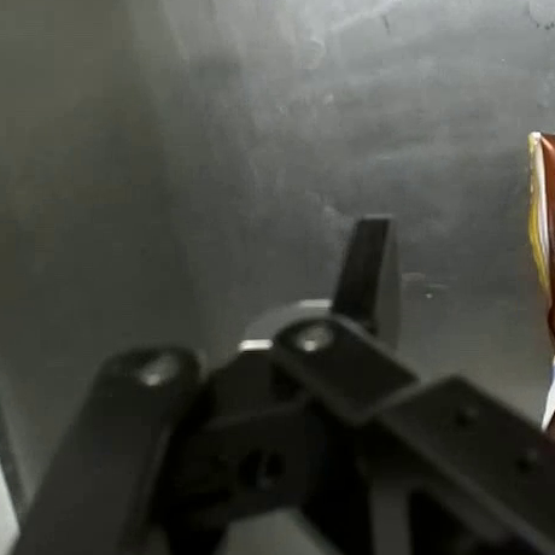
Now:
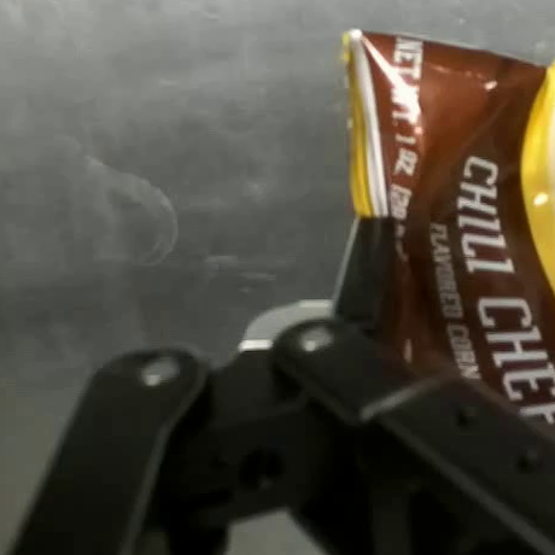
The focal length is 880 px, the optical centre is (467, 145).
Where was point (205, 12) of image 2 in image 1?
[414, 112]
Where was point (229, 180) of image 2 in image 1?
[422, 222]
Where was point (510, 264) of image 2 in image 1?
out of view
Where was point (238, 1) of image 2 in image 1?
[436, 105]
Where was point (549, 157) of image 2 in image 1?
out of view
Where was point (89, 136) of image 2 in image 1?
[328, 192]
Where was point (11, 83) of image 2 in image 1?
[278, 157]
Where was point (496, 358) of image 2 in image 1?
out of view
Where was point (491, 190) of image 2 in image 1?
out of view
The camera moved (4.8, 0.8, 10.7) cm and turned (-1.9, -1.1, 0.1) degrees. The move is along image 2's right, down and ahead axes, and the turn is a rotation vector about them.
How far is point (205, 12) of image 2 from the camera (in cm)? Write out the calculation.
Same point in image 1: (414, 112)
Lens distortion: small
With the camera's turn undone = (414, 112) rotated by (1.9, 1.1, -0.1) degrees = (431, 83)
Shift in x = 431 − 205 = 226 px
Pixels from centre = 431 − 467 = -36 px
Depth = (focal length × move right − pixels from centre × move ahead) ÷ shift = (880 × 4.8 − (-36) × 10.7) ÷ 226 = (4224 − (-385.2)) ÷ 226 = 4609.2 ÷ 226 = 20.4 cm
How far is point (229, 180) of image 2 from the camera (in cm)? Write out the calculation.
Same point in image 1: (422, 222)
Lens distortion: small
With the camera's turn undone = (422, 222) rotated by (1.9, 1.1, -0.1) degrees = (439, 193)
Shift in x = 439 − 229 = 210 px
Pixels from centre = 439 − 467 = -28 px
Depth = (focal length × move right − pixels from centre × move ahead) ÷ shift = (880 × 4.8 − (-28) × 10.7) ÷ 210 = (4224 − (-299.6)) ÷ 210 = 4523.6 ÷ 210 = 21.5 cm
